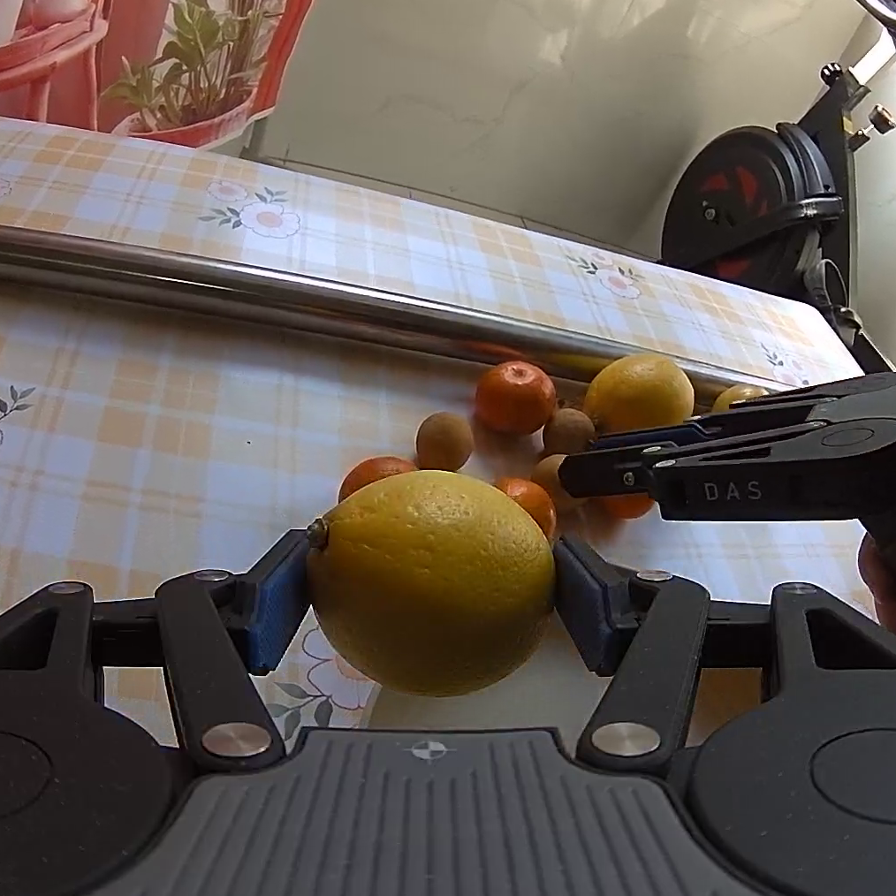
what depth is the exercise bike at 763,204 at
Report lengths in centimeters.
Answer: 119.5
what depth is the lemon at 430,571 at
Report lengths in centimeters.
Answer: 12.1
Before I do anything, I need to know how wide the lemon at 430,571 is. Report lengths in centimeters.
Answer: 4.9
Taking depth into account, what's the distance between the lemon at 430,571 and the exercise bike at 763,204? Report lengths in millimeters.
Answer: 1339
